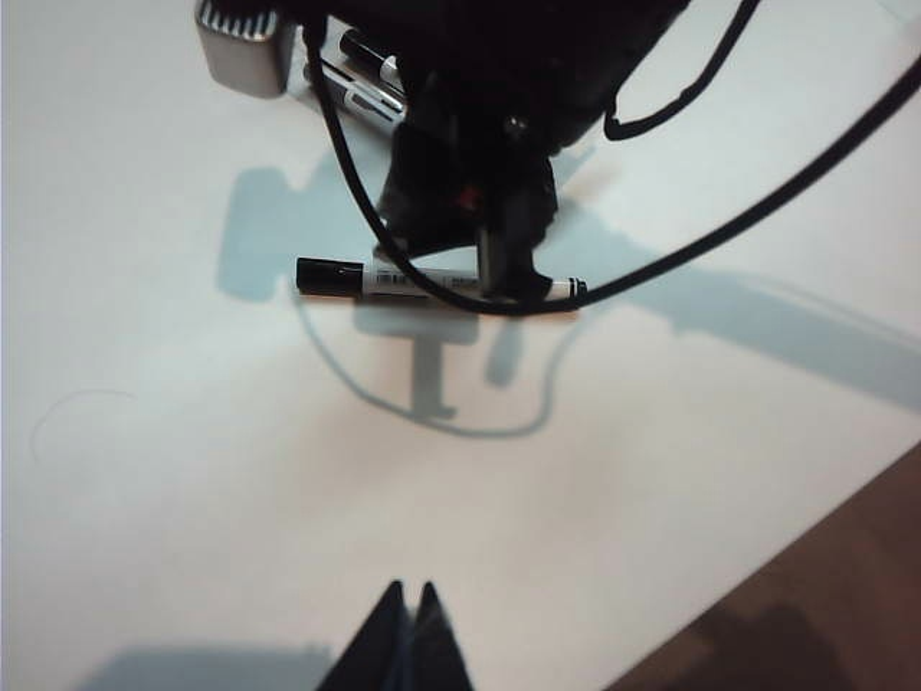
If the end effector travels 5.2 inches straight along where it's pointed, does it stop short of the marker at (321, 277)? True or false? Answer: True.
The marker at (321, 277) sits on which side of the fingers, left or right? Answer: Left.
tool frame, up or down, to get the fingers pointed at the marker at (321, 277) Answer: Down.
